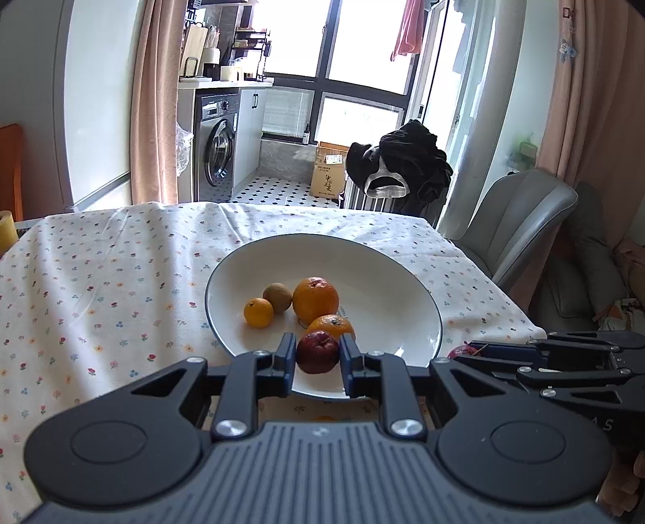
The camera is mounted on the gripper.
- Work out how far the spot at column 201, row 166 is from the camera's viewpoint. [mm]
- Maybe 1536 millimeters.
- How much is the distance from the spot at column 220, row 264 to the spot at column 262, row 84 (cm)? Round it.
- My estimate is 237 centimeters.
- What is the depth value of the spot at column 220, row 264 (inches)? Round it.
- It's roughly 10 inches from the lens.
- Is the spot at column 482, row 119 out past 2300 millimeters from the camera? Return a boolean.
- false
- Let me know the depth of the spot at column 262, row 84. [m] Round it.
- 2.06 meters.
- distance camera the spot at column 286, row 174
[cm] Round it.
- I'd estimate 277 centimeters.
